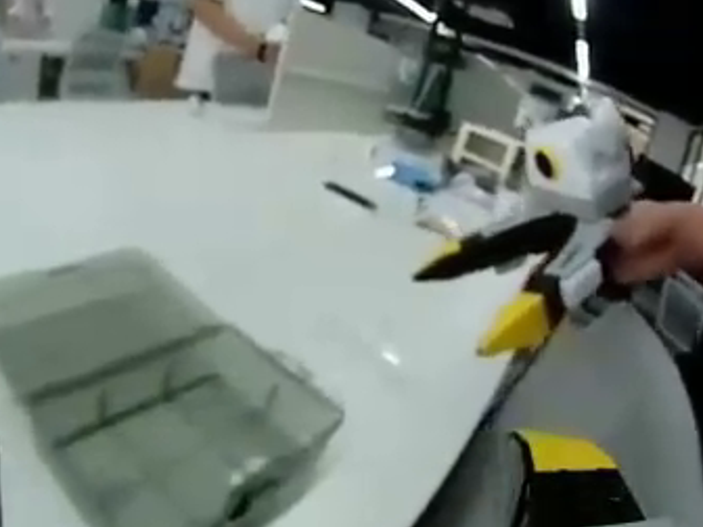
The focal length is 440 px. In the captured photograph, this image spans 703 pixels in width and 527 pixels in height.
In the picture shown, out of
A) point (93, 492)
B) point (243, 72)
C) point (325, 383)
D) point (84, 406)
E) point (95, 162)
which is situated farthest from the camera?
point (243, 72)

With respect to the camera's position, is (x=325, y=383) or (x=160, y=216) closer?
(x=325, y=383)

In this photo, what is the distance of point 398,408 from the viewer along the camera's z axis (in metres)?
0.37

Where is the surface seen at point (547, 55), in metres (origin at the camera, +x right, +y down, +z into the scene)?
(2.547, -2.445, 4.681)

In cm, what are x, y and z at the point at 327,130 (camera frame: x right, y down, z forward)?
(-7.1, -44.5, 145.2)

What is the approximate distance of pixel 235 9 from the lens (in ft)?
4.46

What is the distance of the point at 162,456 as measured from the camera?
0.24m

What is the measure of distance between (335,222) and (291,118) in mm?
685

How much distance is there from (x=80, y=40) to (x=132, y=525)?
3.16 meters

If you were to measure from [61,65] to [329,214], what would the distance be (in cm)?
270.6

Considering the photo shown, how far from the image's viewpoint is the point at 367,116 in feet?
5.35

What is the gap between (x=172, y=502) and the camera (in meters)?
0.22

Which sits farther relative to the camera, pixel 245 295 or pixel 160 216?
pixel 160 216

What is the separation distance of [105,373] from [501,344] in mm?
240

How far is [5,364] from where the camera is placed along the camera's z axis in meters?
0.20

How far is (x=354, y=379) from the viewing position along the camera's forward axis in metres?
0.39

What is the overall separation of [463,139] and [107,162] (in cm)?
103.4

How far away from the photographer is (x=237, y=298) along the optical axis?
435 mm

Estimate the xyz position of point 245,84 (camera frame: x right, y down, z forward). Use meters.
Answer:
(-0.373, -0.670, 1.534)

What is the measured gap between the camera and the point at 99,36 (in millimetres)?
2401

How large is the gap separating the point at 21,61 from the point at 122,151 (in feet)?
7.77

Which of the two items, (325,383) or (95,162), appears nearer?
(325,383)

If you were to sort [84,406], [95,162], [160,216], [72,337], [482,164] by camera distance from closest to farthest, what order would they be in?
1. [84,406]
2. [72,337]
3. [160,216]
4. [95,162]
5. [482,164]
